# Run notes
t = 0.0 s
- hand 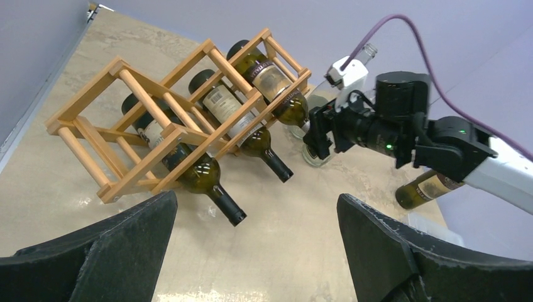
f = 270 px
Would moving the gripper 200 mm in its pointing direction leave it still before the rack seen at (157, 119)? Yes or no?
no
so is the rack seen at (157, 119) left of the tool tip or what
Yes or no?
yes
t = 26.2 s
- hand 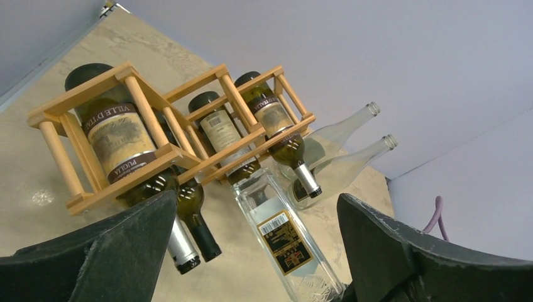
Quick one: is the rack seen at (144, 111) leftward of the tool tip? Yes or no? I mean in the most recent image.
yes
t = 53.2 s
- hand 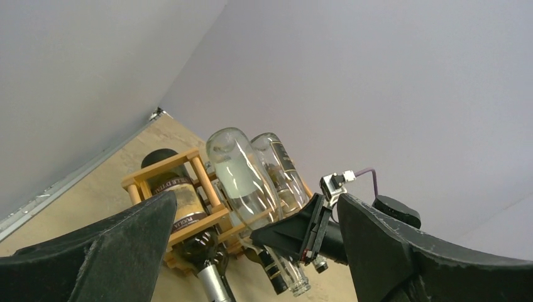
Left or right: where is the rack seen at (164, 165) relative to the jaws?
left
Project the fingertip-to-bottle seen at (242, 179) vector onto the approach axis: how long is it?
199 mm
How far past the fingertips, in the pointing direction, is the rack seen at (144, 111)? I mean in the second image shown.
156 mm
